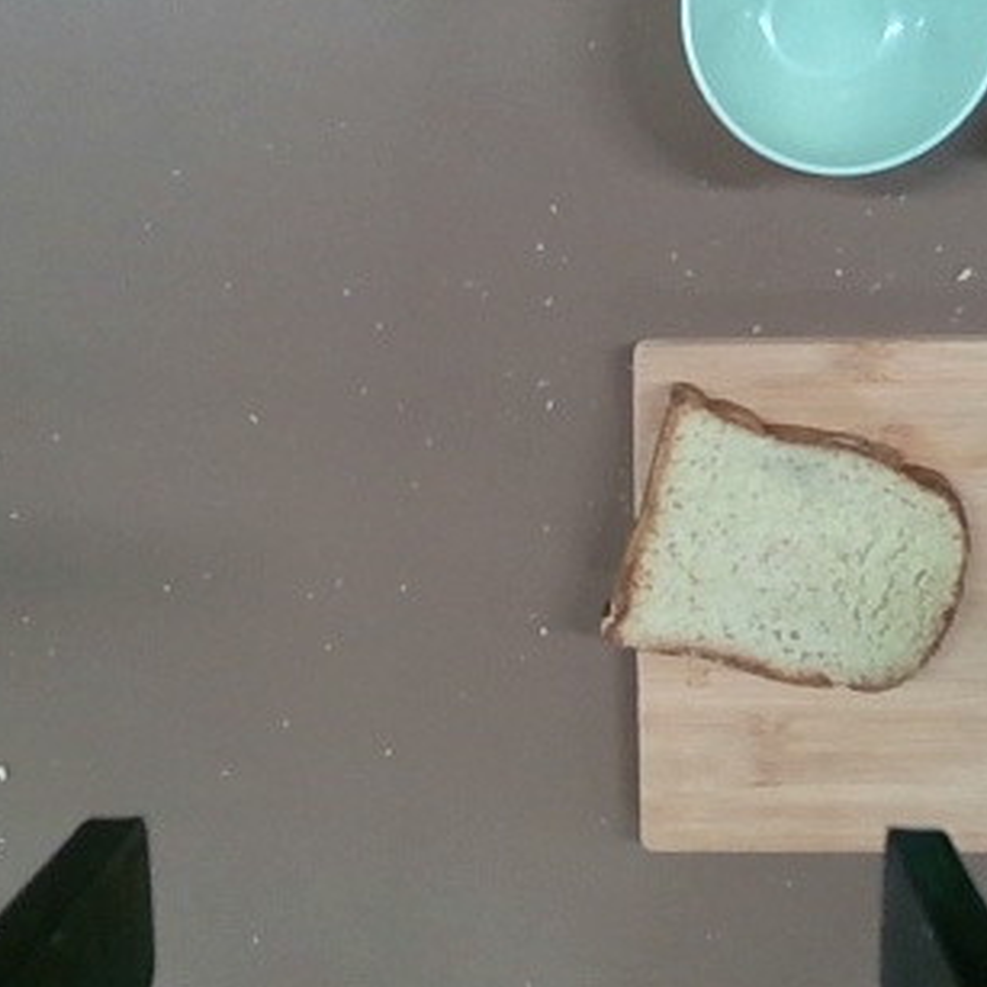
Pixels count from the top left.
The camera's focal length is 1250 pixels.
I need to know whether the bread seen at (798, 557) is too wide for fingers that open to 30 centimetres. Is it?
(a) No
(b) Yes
(a) No
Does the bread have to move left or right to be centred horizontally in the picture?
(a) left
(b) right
(a) left
